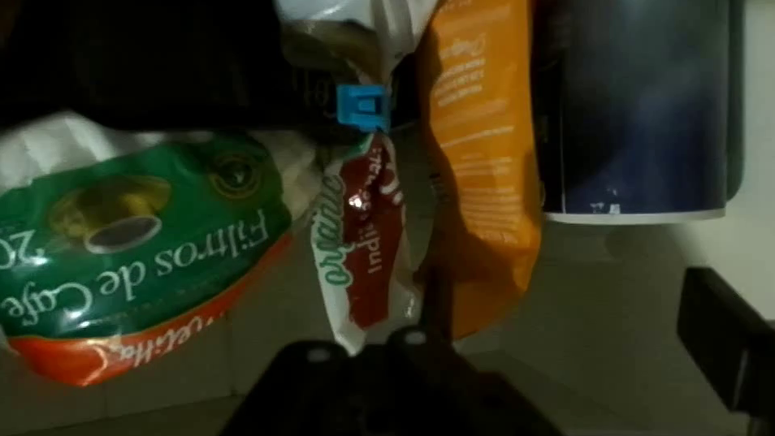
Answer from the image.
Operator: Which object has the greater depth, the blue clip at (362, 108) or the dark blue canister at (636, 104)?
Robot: dark blue canister
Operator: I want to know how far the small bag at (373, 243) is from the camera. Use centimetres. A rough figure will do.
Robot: 24
